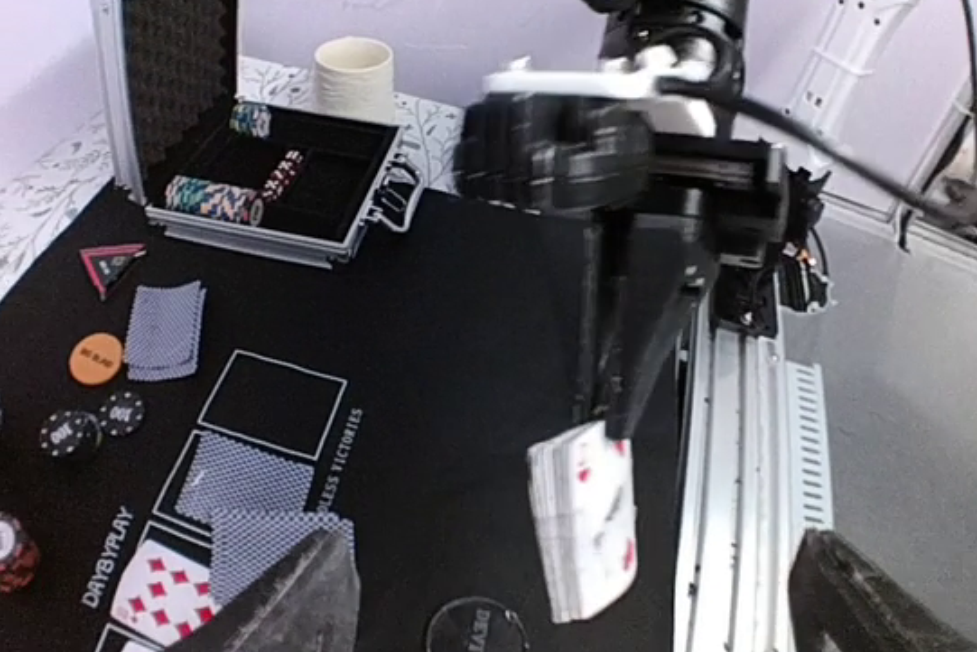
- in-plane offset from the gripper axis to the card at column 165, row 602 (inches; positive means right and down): (-10, 9)
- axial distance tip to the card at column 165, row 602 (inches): 4
